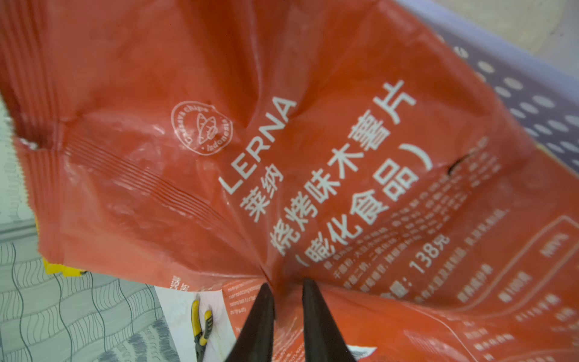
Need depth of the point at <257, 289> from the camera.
It's roughly 118mm from the lens.
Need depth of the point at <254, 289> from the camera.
It's roughly 119mm from the lens.
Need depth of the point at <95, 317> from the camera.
It's roughly 515mm from the lens.
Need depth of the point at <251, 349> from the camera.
It's roughly 60mm from the lens.
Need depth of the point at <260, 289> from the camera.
It's roughly 87mm from the lens.
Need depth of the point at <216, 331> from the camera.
It's roughly 408mm from the lens.
